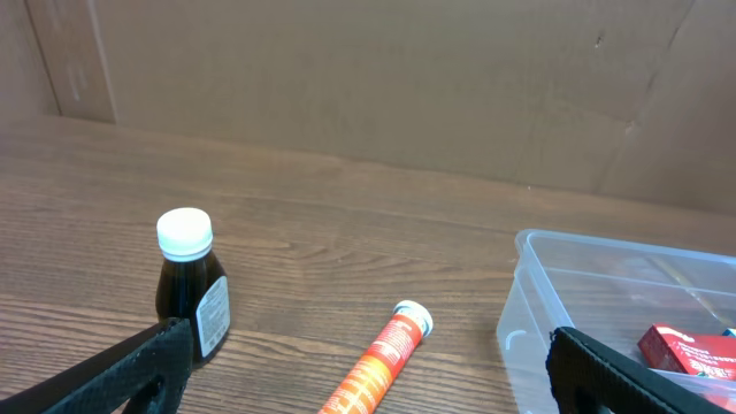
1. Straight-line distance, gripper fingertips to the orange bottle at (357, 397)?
Roughly 6.0 inches.
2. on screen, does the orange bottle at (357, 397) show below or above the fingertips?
Below.
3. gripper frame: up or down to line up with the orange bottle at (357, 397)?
Down.
